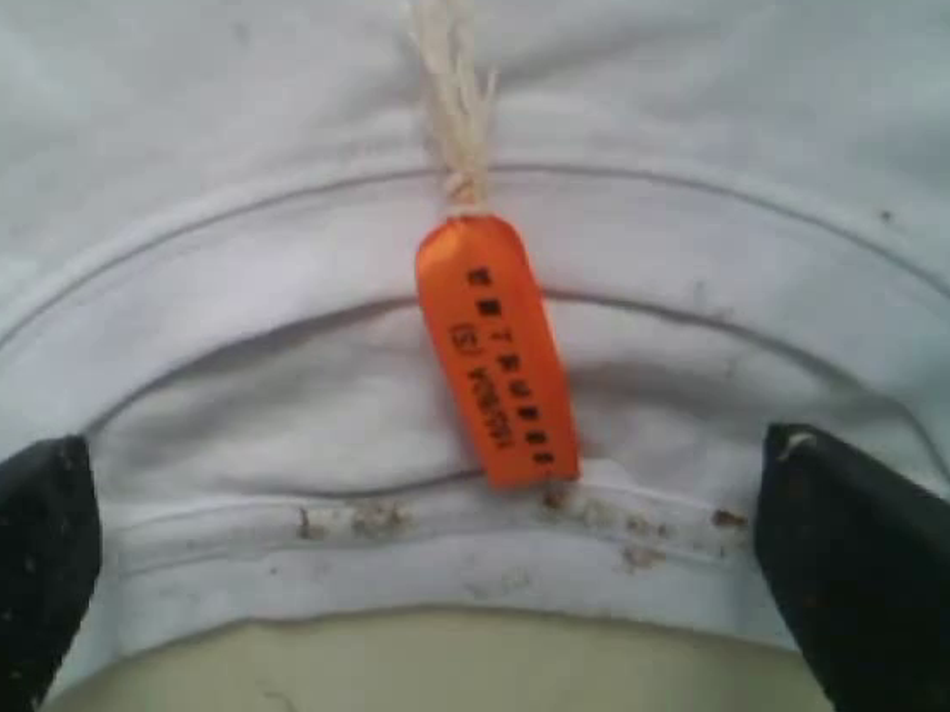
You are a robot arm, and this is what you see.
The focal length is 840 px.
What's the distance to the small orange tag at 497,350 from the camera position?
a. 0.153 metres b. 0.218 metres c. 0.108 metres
c
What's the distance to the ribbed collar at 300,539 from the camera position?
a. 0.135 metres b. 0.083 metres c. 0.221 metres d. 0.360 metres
a
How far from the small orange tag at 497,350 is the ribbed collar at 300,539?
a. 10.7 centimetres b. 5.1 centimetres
b
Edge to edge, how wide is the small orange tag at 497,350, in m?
0.015 metres
